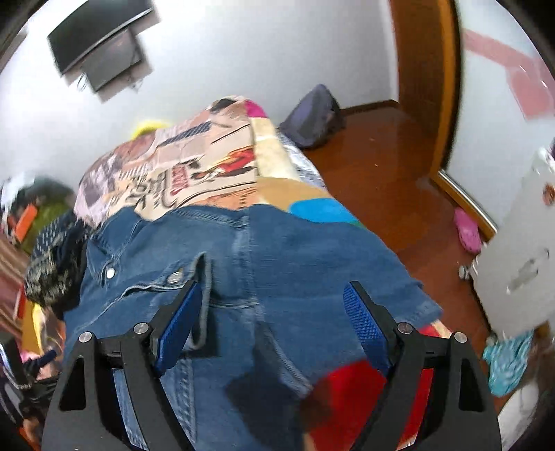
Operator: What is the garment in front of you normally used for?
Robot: It is normally worn on the upper body, over other clothes.
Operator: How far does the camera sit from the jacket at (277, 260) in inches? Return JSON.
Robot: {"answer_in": 8.4}
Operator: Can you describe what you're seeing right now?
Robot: My two black gripper fingers are over a blue denim garment spread on a bed with a colourful printed cover, with a wooden floor and an open doorway beyond.
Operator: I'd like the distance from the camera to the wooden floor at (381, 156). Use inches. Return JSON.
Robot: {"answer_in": 45.0}
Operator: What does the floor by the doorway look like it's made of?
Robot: It looks like it's made of reddish-brown wood.
